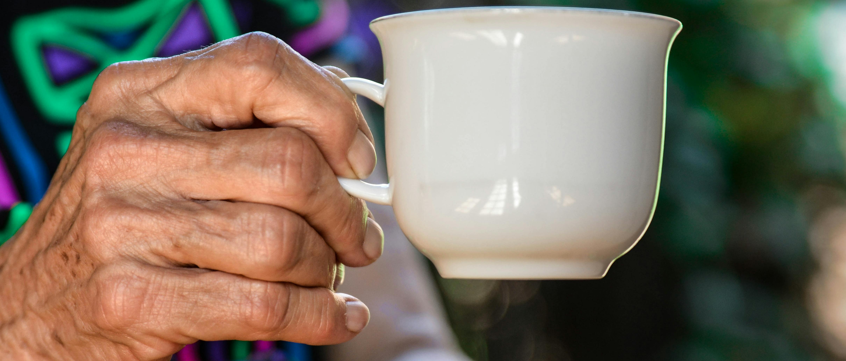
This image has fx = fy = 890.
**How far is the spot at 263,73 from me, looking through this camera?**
Somewhere near 0.264 m.

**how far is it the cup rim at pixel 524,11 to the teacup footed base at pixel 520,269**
approx 0.076 m

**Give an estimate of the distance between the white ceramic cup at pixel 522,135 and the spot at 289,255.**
It's about 0.082 m.

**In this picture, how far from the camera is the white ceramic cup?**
That's 0.242 m.

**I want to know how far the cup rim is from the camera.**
Somewhere near 0.236 m.

